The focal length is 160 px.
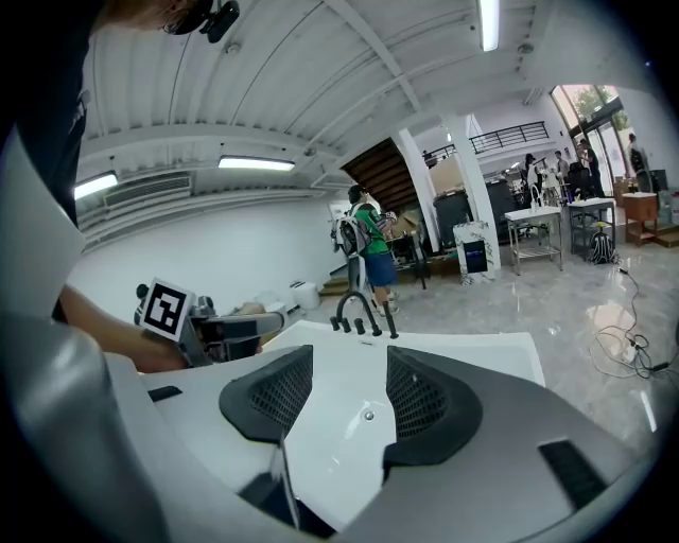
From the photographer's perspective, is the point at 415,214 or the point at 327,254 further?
the point at 327,254

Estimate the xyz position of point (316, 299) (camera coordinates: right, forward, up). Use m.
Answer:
(-0.632, 3.304, -0.594)

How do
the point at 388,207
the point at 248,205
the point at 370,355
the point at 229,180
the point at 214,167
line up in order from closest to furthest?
1. the point at 370,355
2. the point at 214,167
3. the point at 229,180
4. the point at 248,205
5. the point at 388,207

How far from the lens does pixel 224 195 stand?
7.458 feet

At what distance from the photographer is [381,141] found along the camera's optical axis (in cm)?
252.7

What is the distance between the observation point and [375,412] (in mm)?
749

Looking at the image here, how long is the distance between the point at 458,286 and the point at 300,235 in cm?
354.5

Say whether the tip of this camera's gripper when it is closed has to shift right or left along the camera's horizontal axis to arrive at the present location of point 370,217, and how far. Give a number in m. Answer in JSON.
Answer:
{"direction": "right", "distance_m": 0.271}

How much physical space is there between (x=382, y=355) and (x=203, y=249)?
3.26 meters

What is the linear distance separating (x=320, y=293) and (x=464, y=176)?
13.754 feet

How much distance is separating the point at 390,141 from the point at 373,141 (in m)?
0.52

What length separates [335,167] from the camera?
304.1 centimetres

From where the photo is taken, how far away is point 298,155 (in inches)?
87.02

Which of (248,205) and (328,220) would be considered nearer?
(248,205)

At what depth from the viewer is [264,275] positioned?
3.12m

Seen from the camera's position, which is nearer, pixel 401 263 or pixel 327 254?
pixel 401 263

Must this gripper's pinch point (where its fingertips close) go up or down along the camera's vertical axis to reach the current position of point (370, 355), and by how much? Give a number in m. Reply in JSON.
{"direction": "down", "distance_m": 0.397}

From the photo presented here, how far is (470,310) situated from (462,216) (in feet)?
5.36

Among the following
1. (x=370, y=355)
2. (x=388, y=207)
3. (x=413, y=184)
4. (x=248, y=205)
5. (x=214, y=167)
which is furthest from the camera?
(x=388, y=207)

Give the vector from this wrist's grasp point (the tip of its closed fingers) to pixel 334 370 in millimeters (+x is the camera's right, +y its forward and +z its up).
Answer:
(-74, 869, -615)

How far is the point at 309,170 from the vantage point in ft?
10.16

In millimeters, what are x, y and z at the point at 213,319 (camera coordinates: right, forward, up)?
(-167, 162, -61)

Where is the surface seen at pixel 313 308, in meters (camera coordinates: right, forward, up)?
(-0.700, 3.284, -0.773)

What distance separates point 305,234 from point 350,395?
3.76m

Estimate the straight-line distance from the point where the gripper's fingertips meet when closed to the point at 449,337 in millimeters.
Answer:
691

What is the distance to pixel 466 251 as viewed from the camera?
1835mm

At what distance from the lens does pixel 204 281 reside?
225.5 centimetres
